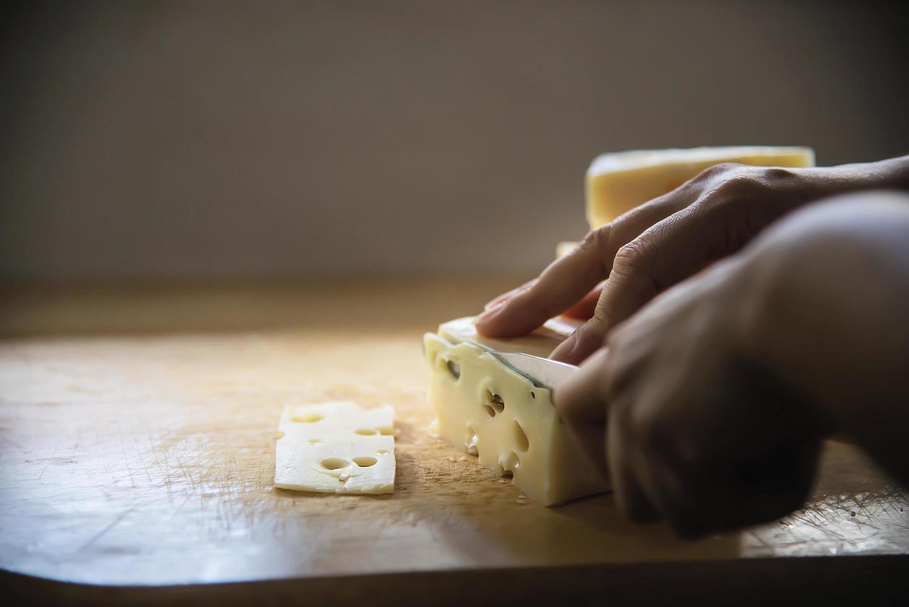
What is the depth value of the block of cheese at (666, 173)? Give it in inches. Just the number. 19.5
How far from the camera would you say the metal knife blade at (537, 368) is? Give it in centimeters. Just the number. 35.0
